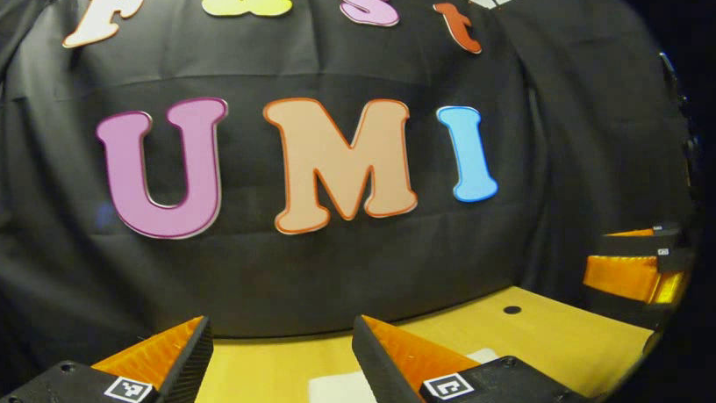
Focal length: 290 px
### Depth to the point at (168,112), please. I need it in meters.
I'd say 0.437 m.

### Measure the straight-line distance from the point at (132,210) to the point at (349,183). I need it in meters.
Looks like 0.457 m.

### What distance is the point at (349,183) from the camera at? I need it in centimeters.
Estimated at 57.9 cm.

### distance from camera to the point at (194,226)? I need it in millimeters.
475 mm from the camera.

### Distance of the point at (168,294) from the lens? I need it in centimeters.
48.0 cm from the camera.

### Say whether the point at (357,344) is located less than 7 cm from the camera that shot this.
no

